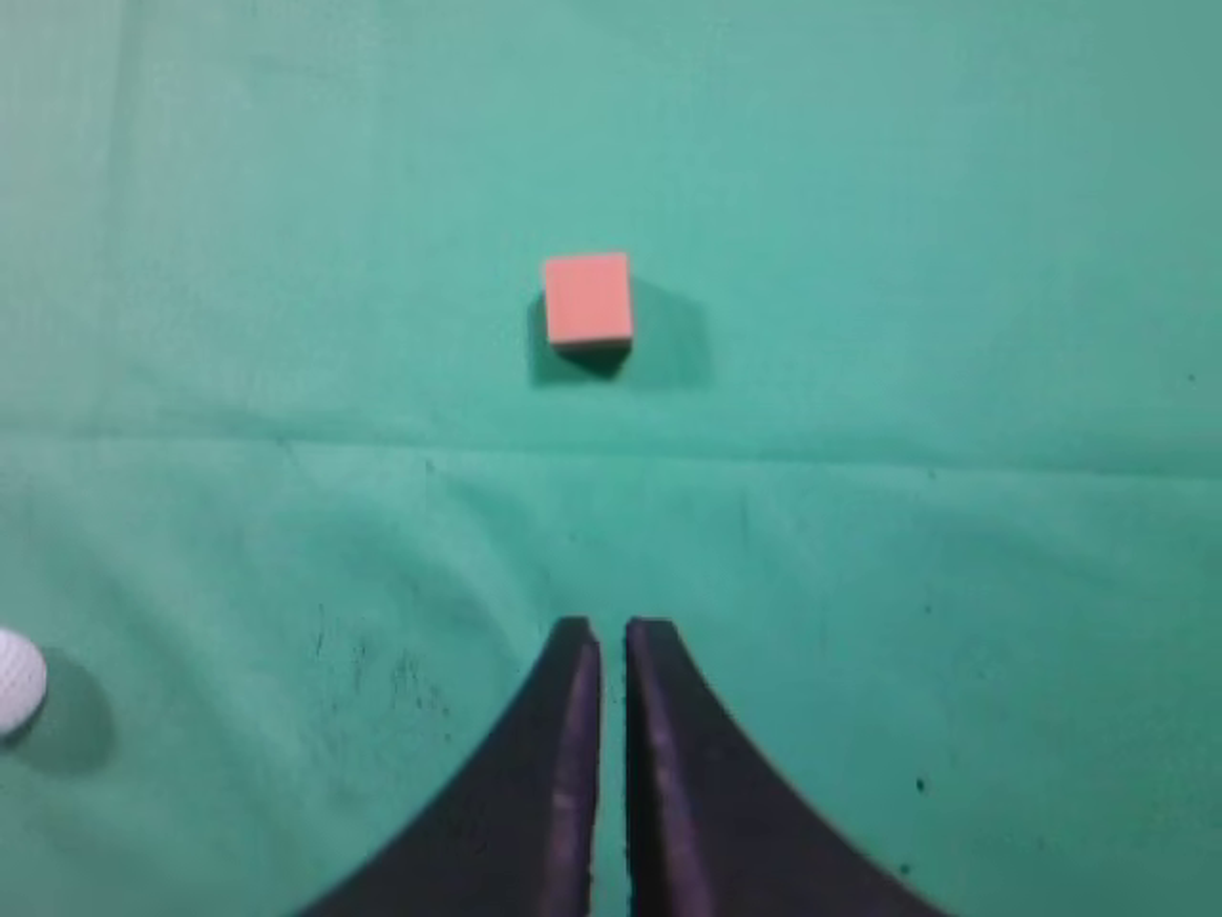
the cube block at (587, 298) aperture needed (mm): 30
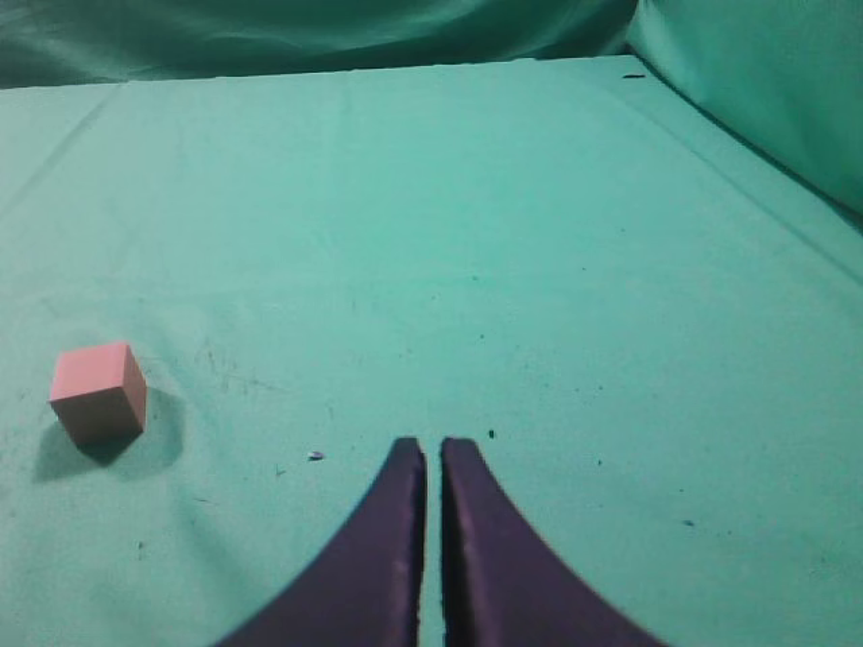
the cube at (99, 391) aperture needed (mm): 41
